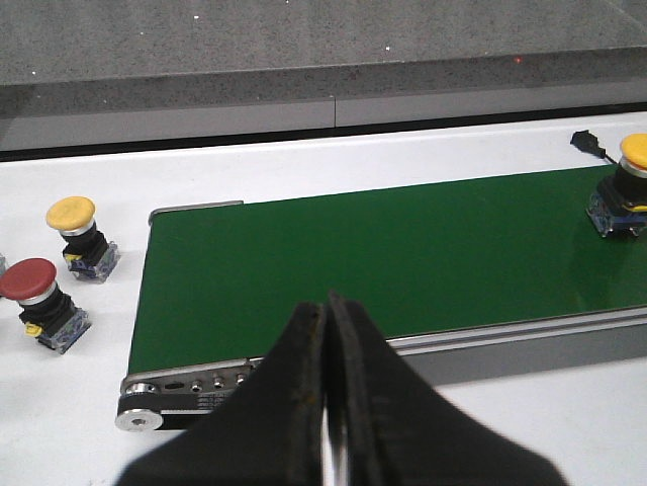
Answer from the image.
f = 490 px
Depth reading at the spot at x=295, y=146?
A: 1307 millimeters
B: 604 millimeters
B: 604 millimeters
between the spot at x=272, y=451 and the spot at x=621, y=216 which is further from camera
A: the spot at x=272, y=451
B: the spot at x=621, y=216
B: the spot at x=621, y=216
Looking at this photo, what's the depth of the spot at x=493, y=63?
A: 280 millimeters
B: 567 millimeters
B: 567 millimeters
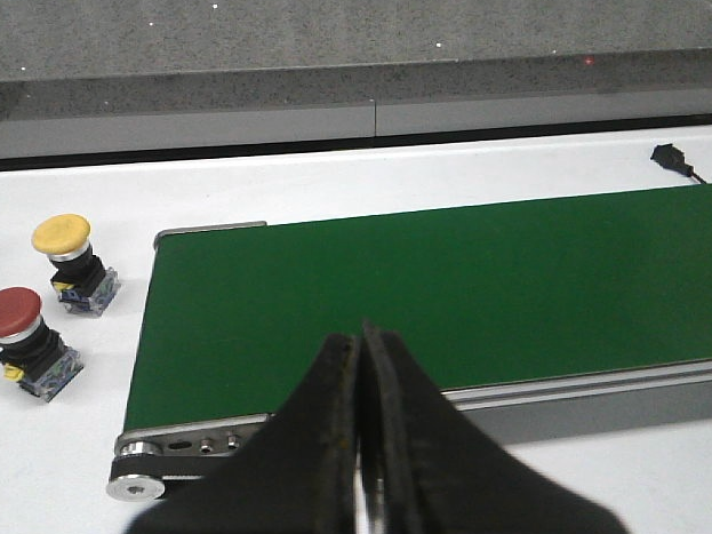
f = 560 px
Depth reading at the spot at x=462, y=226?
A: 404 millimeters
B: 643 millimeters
A: 404 millimeters
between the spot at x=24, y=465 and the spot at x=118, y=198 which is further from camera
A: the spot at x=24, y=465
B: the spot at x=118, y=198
B: the spot at x=118, y=198
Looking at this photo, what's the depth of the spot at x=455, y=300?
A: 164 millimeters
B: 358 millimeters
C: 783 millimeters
B: 358 millimeters
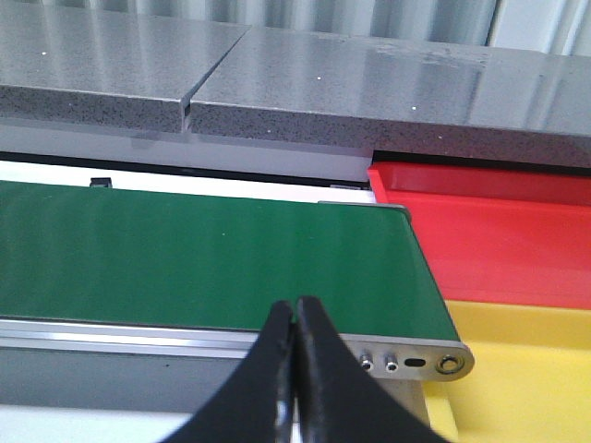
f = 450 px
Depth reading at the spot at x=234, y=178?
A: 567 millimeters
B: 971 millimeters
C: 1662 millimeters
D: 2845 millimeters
A: 567 millimeters
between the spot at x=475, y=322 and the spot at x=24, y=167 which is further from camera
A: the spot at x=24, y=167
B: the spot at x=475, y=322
A: the spot at x=24, y=167
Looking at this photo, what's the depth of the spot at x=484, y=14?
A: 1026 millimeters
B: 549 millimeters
A: 1026 millimeters
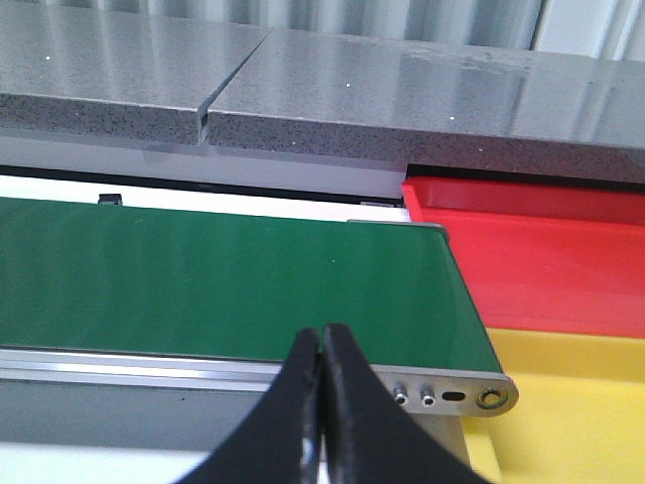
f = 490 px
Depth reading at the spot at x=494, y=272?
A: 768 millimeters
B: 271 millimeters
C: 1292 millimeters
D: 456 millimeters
D: 456 millimeters
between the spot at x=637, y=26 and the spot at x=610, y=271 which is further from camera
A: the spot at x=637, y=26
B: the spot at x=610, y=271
A: the spot at x=637, y=26
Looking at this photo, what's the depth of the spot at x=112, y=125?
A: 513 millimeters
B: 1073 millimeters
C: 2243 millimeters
A: 513 millimeters
